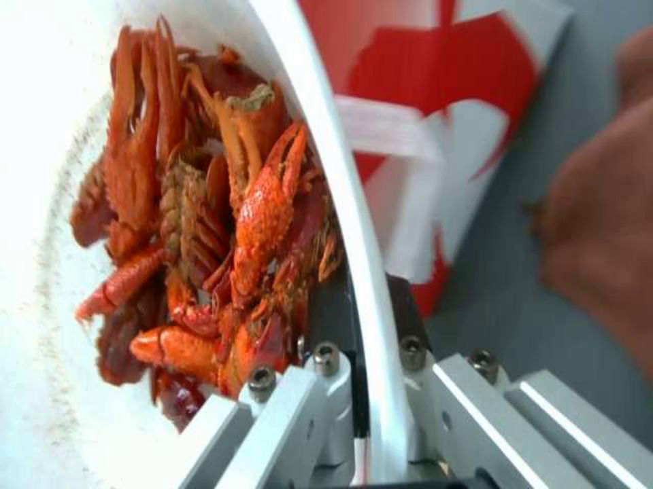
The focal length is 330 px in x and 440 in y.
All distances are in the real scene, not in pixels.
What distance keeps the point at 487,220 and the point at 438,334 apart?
0.437 feet

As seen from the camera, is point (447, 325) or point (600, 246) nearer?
point (600, 246)

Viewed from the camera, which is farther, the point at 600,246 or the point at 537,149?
the point at 537,149

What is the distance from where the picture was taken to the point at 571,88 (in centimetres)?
31.7

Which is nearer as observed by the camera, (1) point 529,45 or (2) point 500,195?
(1) point 529,45

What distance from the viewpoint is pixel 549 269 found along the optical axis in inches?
12.70

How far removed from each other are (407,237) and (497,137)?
132mm

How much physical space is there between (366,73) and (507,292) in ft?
0.828

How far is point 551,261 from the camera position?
316mm

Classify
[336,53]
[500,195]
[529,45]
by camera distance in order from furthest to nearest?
[500,195], [529,45], [336,53]

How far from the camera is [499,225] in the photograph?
38.0cm

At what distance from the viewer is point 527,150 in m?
0.353

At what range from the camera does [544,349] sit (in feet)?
1.090

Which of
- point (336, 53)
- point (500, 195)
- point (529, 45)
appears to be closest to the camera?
point (336, 53)

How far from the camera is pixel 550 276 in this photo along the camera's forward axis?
0.323m

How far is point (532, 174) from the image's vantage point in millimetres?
348

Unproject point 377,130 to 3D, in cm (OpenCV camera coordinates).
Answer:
(3.9, -6.7, 25.0)

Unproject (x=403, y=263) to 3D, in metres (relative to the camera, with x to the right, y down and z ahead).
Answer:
(0.069, 0.010, 0.298)

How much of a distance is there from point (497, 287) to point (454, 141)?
0.151m

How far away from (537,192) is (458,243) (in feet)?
0.321

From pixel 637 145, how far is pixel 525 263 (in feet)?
0.422

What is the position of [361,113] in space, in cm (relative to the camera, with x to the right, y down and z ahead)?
(2.6, -7.5, 24.5)

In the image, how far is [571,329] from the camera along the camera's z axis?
31.1 cm
